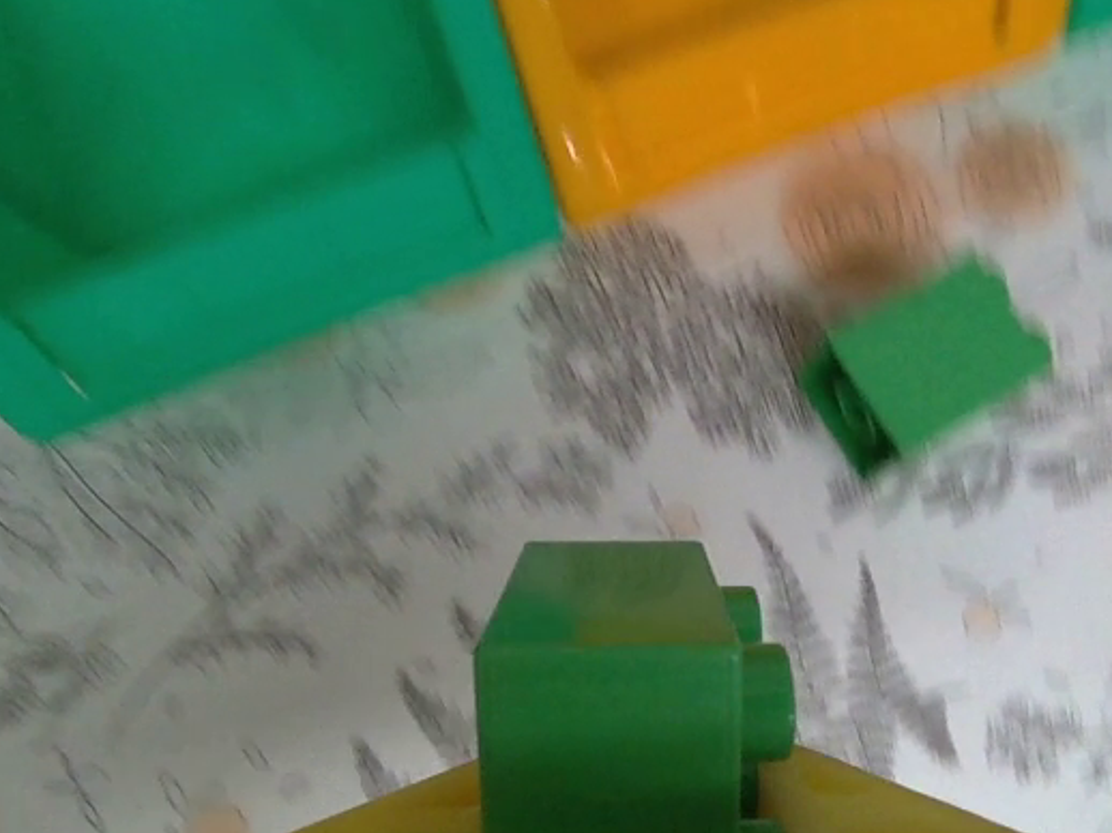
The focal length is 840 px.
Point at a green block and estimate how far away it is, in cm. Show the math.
Position in the image: (625, 703)
Edges: (481, 770), (745, 770)
Size in pixels = 745 - 481 = 264 px
Physical size ~ 2.0 cm
Depth = focal length * physical size / size in pixels = 840 * 2.0 / 264 = 6.4 cm
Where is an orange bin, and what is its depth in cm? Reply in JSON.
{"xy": [664, 74], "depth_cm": 16.8}
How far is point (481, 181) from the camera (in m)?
0.167
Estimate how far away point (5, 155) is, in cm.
18.7
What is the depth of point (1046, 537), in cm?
19.9
